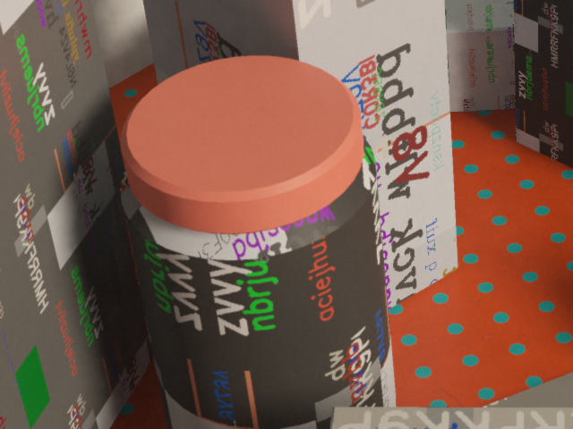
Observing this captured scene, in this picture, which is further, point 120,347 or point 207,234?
point 120,347

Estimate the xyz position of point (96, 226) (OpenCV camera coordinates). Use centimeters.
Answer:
(-5.9, 0.4, 54.4)

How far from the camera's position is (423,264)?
60.8 cm

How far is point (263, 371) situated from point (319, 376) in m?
0.02

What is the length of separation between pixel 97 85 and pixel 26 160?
0.143 ft

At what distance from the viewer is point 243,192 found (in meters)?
0.47

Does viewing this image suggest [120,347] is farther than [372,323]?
Yes

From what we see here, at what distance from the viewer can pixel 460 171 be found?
0.67 meters

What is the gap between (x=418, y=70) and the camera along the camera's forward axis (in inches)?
22.00

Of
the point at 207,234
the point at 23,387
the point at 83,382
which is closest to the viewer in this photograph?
the point at 207,234

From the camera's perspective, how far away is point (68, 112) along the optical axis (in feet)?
1.69

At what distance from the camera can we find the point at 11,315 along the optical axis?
50.3 cm

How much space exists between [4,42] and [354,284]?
0.12 meters

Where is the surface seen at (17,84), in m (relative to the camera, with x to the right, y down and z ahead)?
(-0.074, -0.036, 0.484)

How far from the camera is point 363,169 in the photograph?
50.2 centimetres

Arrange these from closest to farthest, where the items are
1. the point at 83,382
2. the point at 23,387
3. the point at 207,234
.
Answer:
the point at 207,234 < the point at 23,387 < the point at 83,382

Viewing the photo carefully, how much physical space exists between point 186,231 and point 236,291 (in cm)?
2.2

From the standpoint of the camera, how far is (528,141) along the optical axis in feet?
2.19

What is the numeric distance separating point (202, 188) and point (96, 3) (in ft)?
0.82

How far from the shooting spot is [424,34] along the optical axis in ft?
1.81

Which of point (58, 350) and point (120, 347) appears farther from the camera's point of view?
point (120, 347)

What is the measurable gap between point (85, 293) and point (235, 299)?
0.236ft

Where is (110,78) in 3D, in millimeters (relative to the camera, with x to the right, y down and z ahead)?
(-73, -57, 729)
